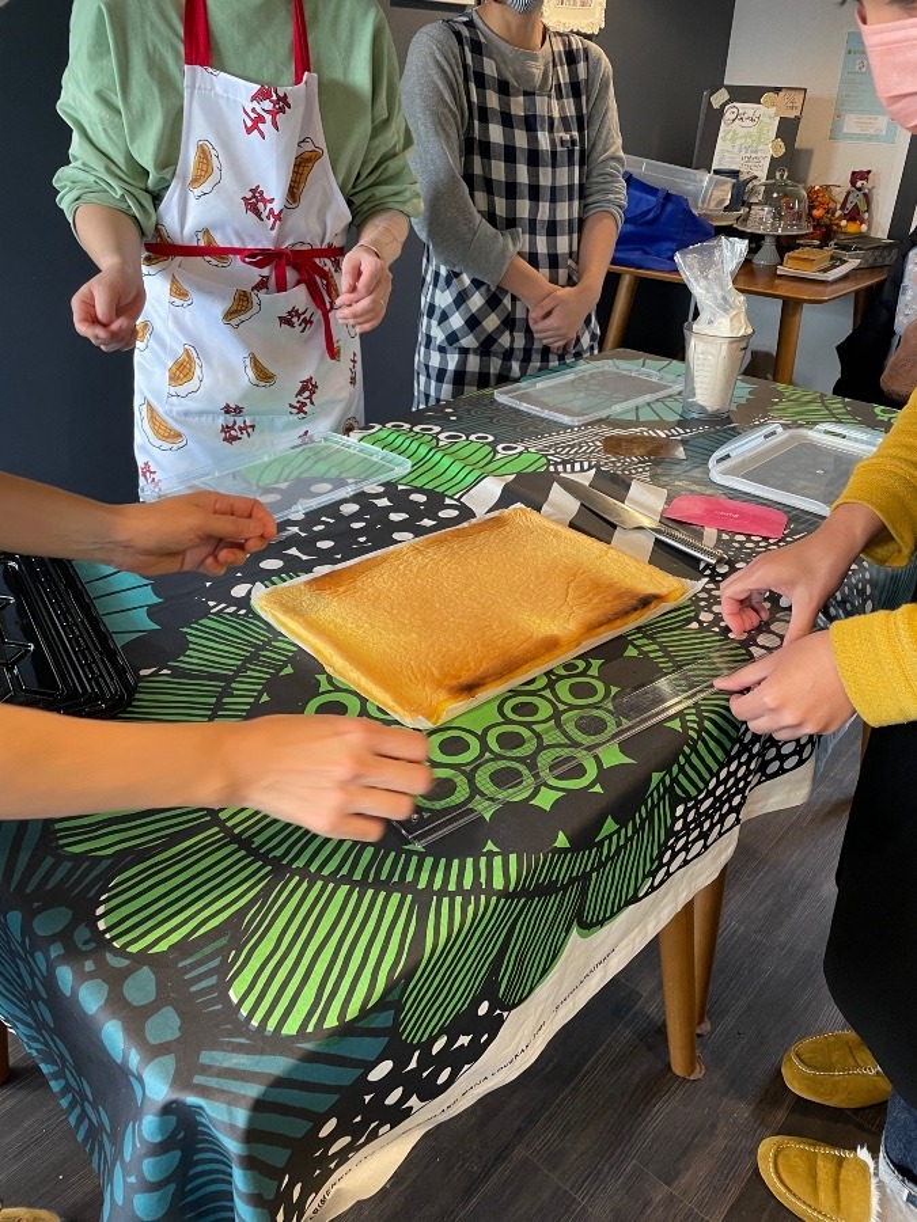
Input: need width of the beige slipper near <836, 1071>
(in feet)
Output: The real width of the beige slipper near <836, 1071> is roughly 0.3 feet.
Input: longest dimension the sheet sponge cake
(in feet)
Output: Measured along its longest side, the sheet sponge cake is about 1.2 feet.
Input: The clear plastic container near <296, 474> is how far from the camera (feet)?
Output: From the viewpoint of this photo, the clear plastic container near <296, 474> is 4.8 feet away.
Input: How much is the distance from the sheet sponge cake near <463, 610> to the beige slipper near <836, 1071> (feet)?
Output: The Euclidean distance from the sheet sponge cake near <463, 610> to the beige slipper near <836, 1071> measures 2.6 feet.
